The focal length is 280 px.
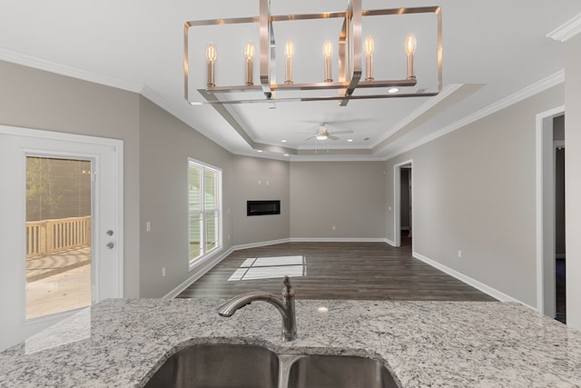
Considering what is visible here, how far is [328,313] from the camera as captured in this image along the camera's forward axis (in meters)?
1.18

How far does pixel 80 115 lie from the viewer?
269 centimetres

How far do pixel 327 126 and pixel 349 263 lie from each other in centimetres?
276

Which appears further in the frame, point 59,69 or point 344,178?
point 344,178

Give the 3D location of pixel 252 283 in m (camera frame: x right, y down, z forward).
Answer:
(-0.60, 1.41, 4.38)

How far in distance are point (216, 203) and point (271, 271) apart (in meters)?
2.05

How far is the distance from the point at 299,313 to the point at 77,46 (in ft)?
8.86

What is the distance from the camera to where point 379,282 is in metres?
4.35

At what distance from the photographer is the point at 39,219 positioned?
249 centimetres

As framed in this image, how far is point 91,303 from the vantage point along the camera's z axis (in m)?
2.76

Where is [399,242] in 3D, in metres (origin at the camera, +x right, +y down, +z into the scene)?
(2.87, 1.26, 7.23)

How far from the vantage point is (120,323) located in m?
1.09

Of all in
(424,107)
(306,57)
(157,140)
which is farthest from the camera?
(424,107)

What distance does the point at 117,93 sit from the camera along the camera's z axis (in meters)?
2.89

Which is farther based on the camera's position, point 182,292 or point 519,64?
point 182,292

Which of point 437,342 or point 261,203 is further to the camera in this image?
point 261,203

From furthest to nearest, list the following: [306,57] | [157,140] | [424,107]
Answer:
[424,107] > [157,140] > [306,57]

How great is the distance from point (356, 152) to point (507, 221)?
458 centimetres

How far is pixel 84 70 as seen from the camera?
104 inches

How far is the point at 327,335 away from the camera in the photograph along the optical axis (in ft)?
3.26

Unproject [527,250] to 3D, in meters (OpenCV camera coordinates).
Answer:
(2.74, 0.65, 3.18)

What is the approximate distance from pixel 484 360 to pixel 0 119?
139 inches

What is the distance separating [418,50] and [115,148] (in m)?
3.08
